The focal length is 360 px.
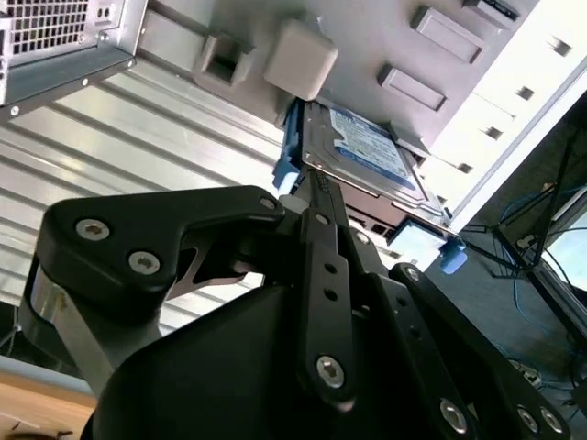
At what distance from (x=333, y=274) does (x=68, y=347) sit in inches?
2.41

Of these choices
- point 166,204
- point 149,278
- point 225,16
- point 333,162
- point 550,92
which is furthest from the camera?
point 550,92

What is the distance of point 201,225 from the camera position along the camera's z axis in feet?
0.302

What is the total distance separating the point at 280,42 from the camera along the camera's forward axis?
0.164 meters

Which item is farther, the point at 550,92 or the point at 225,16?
the point at 550,92

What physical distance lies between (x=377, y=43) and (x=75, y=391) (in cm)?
94.1

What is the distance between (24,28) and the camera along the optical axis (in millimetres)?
181

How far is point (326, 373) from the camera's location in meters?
0.064

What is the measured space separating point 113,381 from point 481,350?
0.084 meters

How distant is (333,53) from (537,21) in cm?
22.2

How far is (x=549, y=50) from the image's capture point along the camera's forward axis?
0.292 metres

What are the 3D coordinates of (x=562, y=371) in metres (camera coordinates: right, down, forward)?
(1.328, 0.757, 1.764)

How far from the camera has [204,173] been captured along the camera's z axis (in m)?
0.362

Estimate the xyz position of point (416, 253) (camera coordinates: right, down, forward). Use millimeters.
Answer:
(72, 21, 210)

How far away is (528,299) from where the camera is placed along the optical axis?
1.519m

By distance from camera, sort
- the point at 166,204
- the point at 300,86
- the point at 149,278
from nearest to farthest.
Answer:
the point at 149,278 → the point at 166,204 → the point at 300,86

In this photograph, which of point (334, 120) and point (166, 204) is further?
point (334, 120)

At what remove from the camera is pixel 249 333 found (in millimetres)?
73

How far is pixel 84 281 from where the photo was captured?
70mm

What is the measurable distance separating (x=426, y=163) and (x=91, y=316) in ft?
1.088

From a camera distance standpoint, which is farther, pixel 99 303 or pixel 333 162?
pixel 333 162

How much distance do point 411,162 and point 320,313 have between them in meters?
0.224

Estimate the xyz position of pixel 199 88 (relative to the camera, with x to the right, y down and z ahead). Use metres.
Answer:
(-0.081, -0.114, 0.317)
